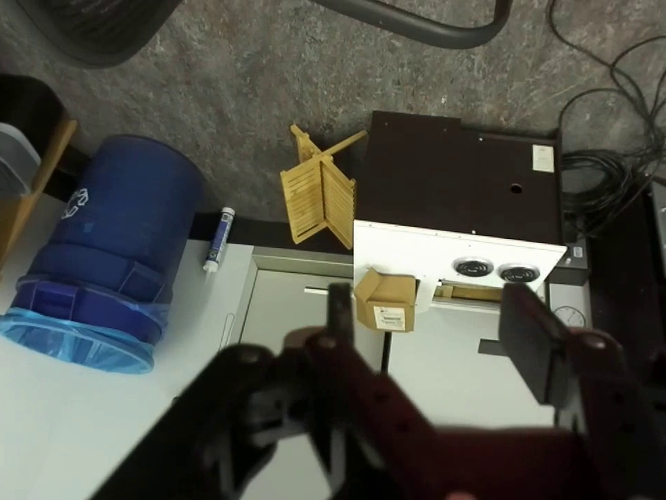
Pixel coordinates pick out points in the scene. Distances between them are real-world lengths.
Going straight from the spot at 340,133 to the spot at 628,152 covers 0.99 metres.
The distance from the camera to the spot at 171,273 is 2.13 metres.
Measured from the camera, the spot at 334,405 is 0.10 metres away.
Seen from the camera, the spot at 66,456 lies at a depth of 2.10 metres.
The camera is separated from the spot at 3,320 by 1.82 metres.
From the spot at 613,257 to the spot at 171,273 it is 1.71 metres.
